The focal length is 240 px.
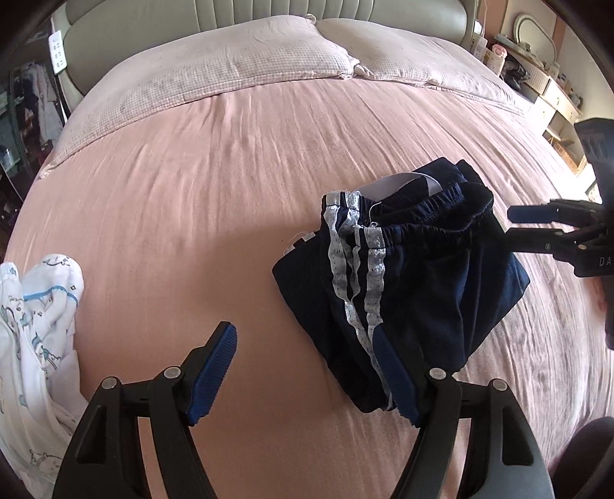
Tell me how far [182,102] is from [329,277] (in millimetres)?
400

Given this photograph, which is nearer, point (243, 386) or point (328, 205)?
point (243, 386)

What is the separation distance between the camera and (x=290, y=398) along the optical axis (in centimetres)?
13.2

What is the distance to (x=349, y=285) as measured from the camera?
0.143 meters

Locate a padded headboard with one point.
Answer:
(306, 9)

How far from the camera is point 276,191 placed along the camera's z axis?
0.677 feet

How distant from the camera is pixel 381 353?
97 mm

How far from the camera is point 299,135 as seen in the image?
0.809 feet

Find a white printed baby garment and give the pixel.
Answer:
[38, 326]

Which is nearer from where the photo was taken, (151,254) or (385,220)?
(385,220)

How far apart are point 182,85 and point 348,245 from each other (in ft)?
1.337

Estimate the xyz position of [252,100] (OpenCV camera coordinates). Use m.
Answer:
(-0.079, -0.248, 0.295)

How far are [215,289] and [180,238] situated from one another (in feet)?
0.202

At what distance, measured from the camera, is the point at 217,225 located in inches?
7.50

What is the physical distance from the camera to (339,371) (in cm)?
13.5

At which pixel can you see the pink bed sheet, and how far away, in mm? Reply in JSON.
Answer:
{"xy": [215, 200], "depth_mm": 203}

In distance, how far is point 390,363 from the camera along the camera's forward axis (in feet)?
0.286

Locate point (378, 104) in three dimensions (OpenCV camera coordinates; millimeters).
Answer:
(115, -238, 287)

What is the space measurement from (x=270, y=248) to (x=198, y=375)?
12.1 centimetres

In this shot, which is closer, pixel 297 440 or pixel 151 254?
pixel 297 440
